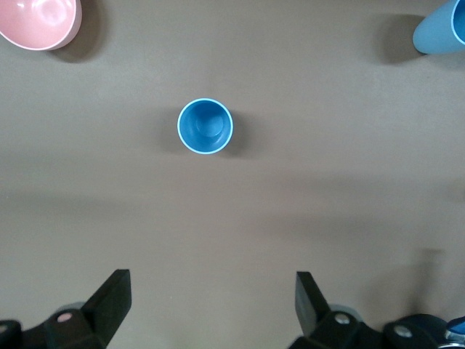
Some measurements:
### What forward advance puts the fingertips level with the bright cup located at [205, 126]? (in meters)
Roughly 0.354 meters ahead of the tips.

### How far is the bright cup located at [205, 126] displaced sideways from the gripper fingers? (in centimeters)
Around 3.7 centimeters left.

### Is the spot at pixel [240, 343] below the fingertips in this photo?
Yes.

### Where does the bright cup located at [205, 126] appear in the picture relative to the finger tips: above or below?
The bright cup located at [205, 126] appears above the finger tips in the picture.

